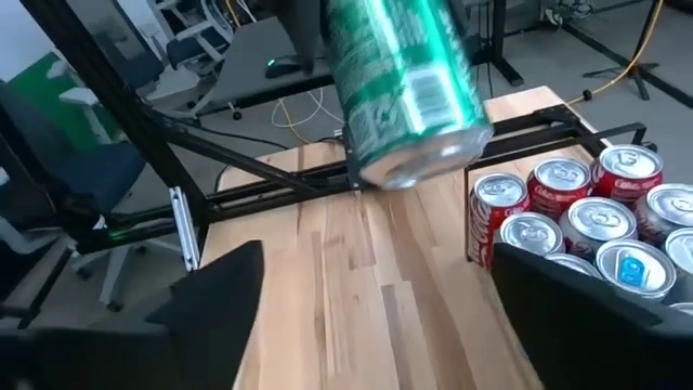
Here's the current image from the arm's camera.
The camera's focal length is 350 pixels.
The forward distance from the fingertips along the gripper's pointing direction to the green can at (x=415, y=114) is 45 mm.
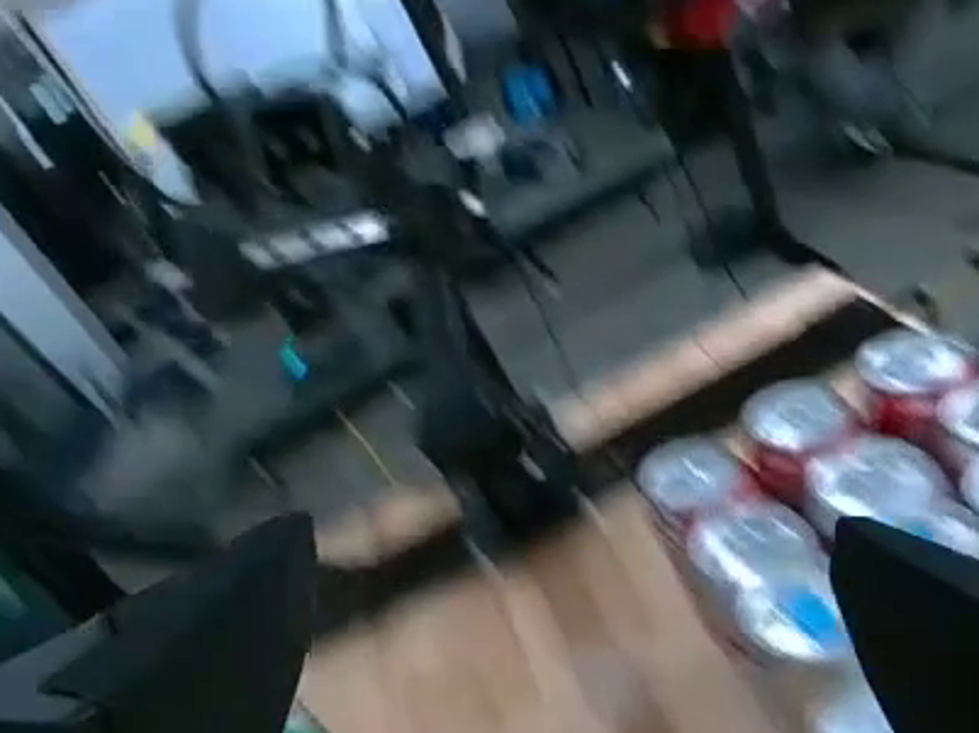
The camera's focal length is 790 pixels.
The forward distance from the fingertips along the gripper's pointing direction to the silver-topped aluminium beverage can at (x=875, y=480) is 248 mm.
